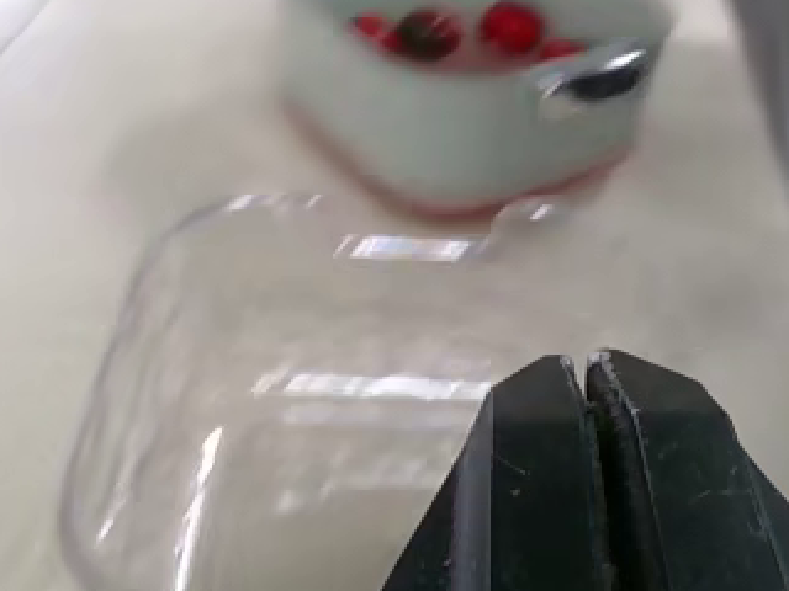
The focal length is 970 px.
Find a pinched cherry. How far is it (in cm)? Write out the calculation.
Location: (509, 28)
Endpoints: (483, 12), (541, 41)
Size in pixels = √((541 - 483)² + (41 - 12)²) = 65 px
Real size ≈ 3.1 cm
Distance from the camera = focal length · real size / size in pixels = 970 · 3.1 / 65 = 46.3 cm
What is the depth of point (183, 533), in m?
0.282
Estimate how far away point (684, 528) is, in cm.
6.5
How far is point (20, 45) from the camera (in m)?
0.483
